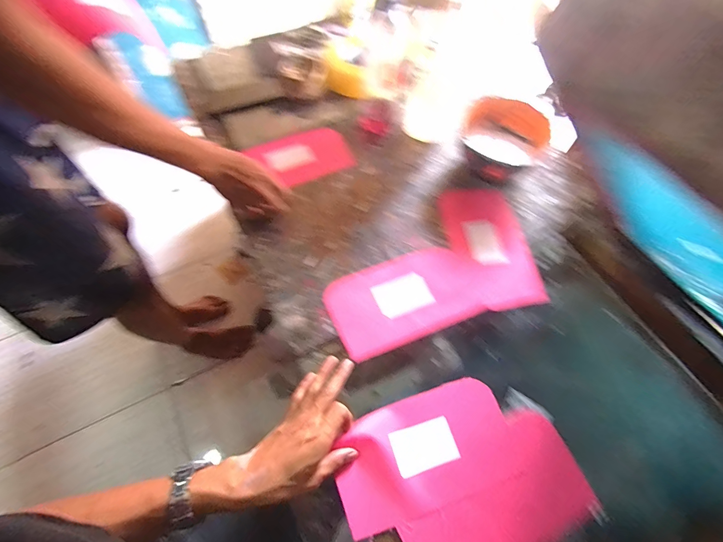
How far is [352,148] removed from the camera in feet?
2.38

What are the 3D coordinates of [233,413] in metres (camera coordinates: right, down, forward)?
(-0.384, 0.426, 1.035)

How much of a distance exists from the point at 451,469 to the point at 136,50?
159.9cm

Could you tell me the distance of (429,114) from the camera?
2.294 feet

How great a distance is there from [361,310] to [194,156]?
31.0cm

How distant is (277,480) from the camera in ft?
1.20

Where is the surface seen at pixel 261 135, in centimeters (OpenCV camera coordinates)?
(-20.5, -27.7, 71.0)

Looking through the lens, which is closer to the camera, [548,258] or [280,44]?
[548,258]

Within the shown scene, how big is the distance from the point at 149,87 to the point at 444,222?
1.40m

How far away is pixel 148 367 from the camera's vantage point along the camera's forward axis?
1.03 meters

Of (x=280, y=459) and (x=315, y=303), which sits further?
(x=315, y=303)

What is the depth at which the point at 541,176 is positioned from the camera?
2.156 feet

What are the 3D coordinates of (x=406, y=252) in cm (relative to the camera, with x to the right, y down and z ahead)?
(7.4, -3.0, 57.8)

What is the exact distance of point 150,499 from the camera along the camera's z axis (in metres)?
0.34

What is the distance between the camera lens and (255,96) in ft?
2.40

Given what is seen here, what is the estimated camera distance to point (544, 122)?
2.043 feet

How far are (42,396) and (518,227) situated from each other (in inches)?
51.43

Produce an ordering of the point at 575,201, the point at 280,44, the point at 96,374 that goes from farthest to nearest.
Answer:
the point at 96,374 → the point at 280,44 → the point at 575,201

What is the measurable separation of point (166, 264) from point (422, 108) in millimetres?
981

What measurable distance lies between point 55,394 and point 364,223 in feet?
3.44

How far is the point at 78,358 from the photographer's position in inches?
40.35

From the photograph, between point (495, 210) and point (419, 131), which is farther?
point (419, 131)

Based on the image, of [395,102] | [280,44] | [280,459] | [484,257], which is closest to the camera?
[280,459]
